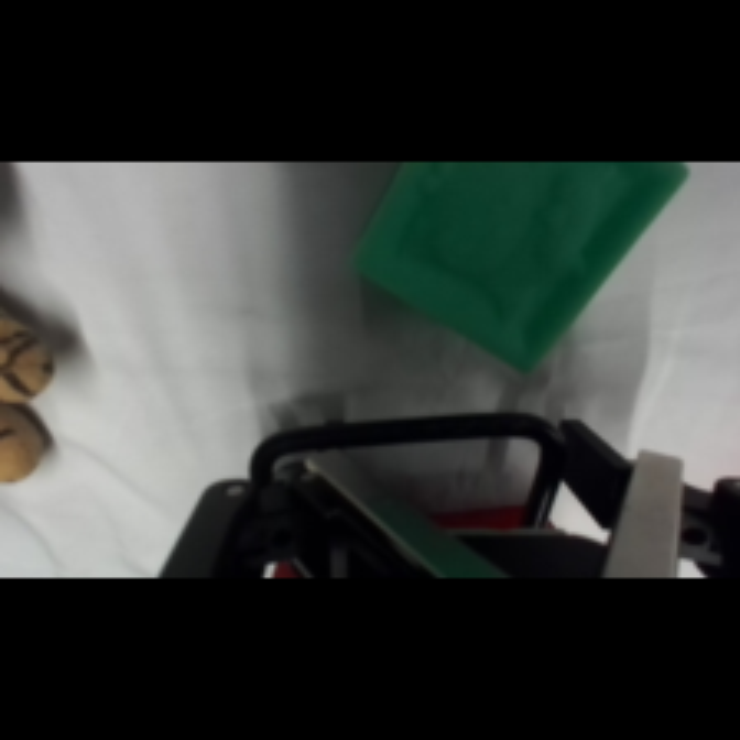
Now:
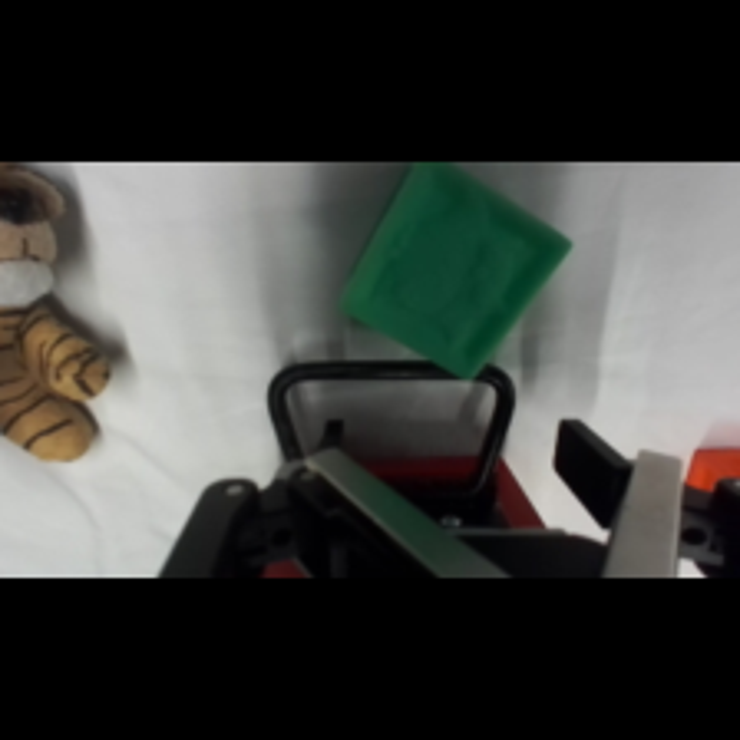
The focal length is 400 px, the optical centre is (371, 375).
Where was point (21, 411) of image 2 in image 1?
out of view
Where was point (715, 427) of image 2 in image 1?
out of view
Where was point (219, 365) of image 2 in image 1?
[198, 357]
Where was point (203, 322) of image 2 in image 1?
[175, 302]
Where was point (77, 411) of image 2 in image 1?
[22, 417]
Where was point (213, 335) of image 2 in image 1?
[189, 319]
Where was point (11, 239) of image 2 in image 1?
out of view
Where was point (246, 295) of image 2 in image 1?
[229, 267]
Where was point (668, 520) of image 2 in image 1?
on the gripper
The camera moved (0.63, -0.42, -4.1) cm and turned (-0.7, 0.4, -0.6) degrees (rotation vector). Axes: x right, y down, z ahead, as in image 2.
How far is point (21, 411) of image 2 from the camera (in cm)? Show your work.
Same point in image 1: out of view, so can't triangulate
Estimated depth ~ 18.4 cm
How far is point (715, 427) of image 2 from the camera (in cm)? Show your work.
Same point in image 1: out of view, so can't triangulate
Estimated depth ~ 20.9 cm
